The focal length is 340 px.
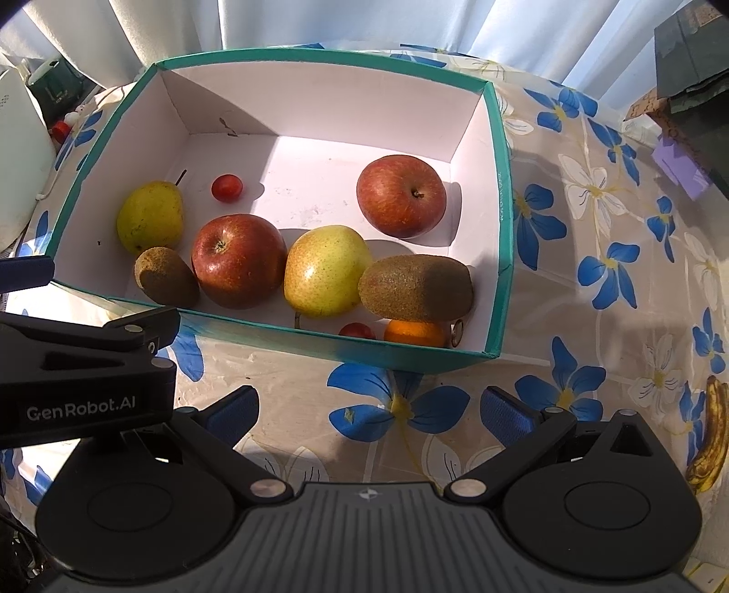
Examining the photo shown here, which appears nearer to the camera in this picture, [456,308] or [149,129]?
[456,308]

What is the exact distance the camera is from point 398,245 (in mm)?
277

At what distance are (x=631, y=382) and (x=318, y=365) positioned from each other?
308 mm

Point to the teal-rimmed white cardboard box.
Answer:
(499, 219)

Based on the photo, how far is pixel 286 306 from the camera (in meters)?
0.250

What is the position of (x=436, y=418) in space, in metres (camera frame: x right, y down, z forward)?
(0.052, 0.084, 0.247)

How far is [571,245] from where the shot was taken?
29.6cm

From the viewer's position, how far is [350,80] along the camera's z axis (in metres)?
0.224

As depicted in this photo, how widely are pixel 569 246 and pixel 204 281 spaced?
32.6 cm

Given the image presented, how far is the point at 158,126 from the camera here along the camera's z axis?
23.6 cm

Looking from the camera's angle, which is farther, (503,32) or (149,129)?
(503,32)

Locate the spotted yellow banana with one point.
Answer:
(711,438)

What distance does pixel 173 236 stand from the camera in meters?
0.239

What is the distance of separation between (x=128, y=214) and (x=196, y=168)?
0.326 ft

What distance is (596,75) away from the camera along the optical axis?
337mm

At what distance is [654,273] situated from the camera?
0.298m

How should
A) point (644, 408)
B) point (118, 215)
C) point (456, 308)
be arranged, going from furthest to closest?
point (644, 408) → point (118, 215) → point (456, 308)

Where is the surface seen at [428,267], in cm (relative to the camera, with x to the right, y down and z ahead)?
(3.4, -2.3, 19.3)

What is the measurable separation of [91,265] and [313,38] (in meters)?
0.391
